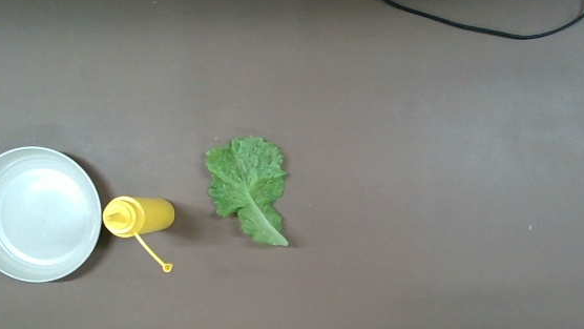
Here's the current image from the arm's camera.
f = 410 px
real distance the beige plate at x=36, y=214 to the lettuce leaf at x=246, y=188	32.2cm
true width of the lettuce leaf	10.8cm
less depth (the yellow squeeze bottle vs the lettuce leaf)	the yellow squeeze bottle
